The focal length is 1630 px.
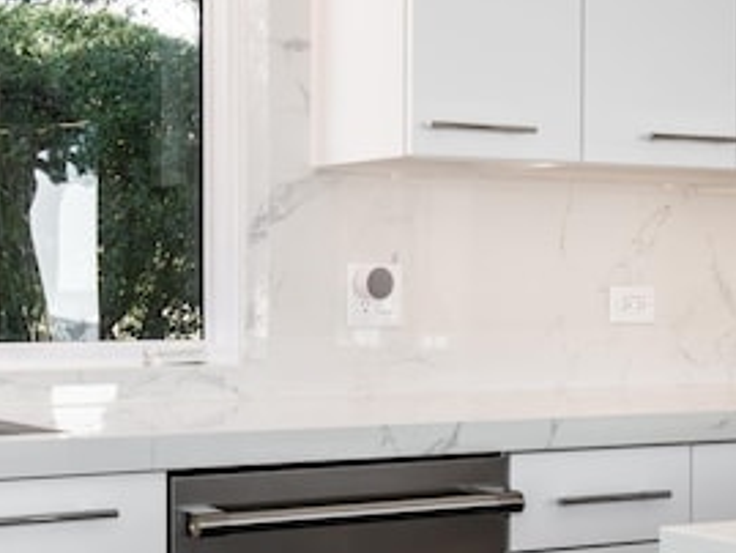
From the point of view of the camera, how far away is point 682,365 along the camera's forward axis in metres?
3.71

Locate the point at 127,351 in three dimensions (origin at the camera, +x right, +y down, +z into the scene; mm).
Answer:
(-460, 144, 3097)

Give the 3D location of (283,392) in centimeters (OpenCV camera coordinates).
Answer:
(-16, 22, 315)

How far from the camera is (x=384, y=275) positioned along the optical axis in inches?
129

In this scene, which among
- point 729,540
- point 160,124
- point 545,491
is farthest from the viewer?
point 160,124

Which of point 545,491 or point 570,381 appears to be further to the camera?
point 570,381

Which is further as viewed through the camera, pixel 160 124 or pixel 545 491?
pixel 160 124

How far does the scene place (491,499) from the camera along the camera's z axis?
2581 millimetres

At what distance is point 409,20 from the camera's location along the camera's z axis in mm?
2935

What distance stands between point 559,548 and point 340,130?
0.92 m

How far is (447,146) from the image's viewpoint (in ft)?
9.76

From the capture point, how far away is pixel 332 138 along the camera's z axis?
125 inches

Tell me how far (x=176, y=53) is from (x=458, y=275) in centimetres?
73

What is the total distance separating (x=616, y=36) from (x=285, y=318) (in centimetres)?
83

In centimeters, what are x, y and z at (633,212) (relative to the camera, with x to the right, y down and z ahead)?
(58, -14, 364)

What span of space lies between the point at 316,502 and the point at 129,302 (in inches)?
33.3

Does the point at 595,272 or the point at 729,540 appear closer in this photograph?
the point at 729,540

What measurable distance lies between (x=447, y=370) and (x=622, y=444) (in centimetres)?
62

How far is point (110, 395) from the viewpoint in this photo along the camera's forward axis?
9.81 feet

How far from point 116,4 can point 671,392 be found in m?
1.38

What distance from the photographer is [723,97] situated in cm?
333

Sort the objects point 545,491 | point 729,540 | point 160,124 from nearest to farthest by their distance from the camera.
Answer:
1. point 729,540
2. point 545,491
3. point 160,124

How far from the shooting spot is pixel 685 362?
3.72m
